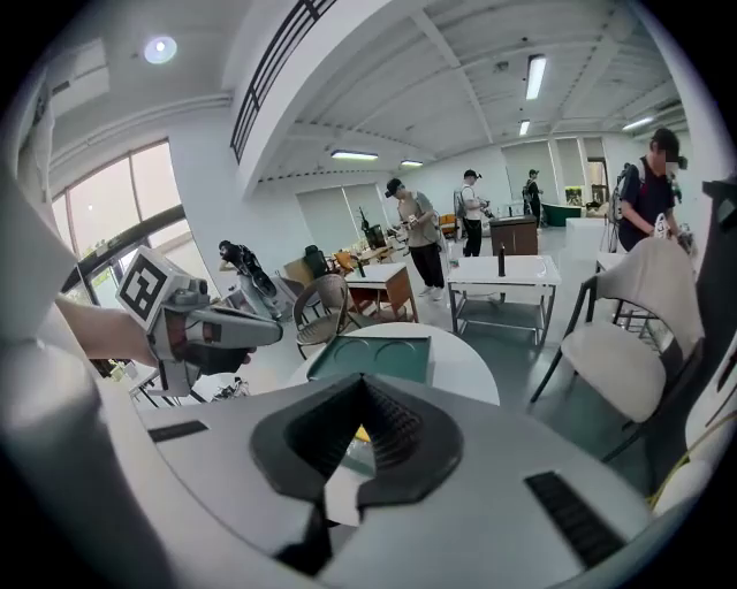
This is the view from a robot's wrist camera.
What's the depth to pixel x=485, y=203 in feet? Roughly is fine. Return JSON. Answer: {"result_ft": 7}
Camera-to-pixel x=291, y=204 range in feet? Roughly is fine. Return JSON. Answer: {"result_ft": 12}
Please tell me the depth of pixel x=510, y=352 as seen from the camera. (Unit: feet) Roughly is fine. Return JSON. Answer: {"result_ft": 3}
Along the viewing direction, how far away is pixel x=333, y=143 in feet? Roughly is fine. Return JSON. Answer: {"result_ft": 9}
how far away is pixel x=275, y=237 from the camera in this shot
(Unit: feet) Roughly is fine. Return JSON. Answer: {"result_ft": 12}
